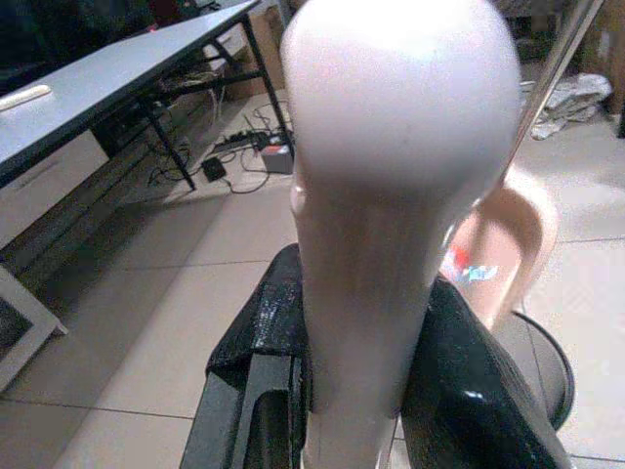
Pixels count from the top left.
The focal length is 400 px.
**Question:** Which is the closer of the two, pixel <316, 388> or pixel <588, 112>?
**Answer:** Pixel <316, 388> is nearer the lens.

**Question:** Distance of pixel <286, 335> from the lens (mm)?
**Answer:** About 60 mm.

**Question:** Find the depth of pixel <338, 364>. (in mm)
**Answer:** 66 mm or so.

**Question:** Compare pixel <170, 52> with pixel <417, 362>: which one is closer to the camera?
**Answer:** Pixel <417, 362> is closest.

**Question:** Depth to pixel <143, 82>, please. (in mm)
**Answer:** About 758 mm.

